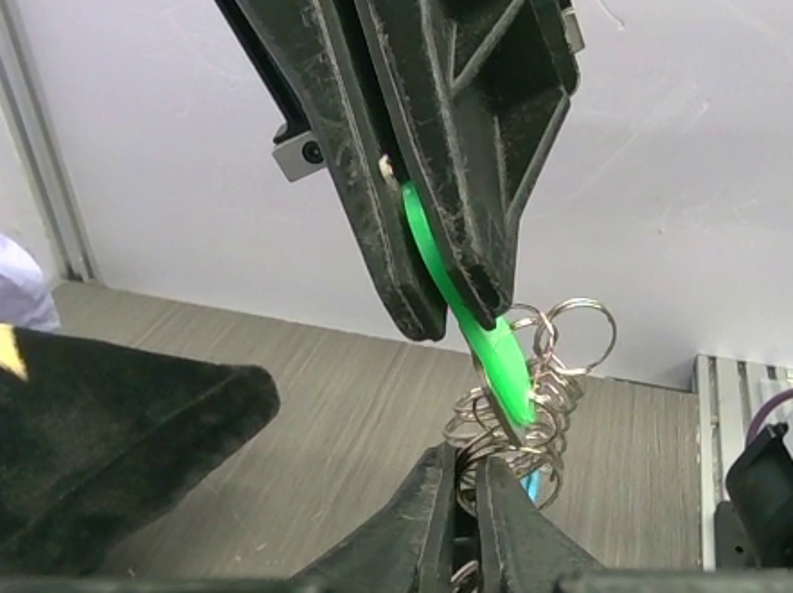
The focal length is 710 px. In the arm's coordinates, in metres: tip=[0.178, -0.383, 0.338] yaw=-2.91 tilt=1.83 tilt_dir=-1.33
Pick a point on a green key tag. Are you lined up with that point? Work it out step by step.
Green key tag: pixel (497, 349)
Going straight down, the gripper lands at: (461, 463)
Offset right in the picture ≈ 0.005 m
Offset up in the picture ≈ -0.017 m, after correcting for the viewing angle (in raw pixels, the point is above the landing spot)
Picture right, in the arm's axes = (cos(yaw), sin(yaw)) = (cos(-2.91), sin(-2.91)) = (-0.973, -0.230)
Picture up, in the arm's axes = (-sin(yaw), cos(yaw)) = (0.230, -0.973)
Move = offset right × picture right + offset up × picture up = 0.005 × (-0.973, -0.230) + (-0.017) × (0.230, -0.973) = (-0.009, 0.015) m
Target = tip + move = (0.178, -0.383) + (-0.009, 0.015) = (0.169, -0.368) m
Distance to move = √((-0.009)² + 0.015²) = 0.017 m
Lined up (within 0.02 m)? 0.017 < 0.02, so yes
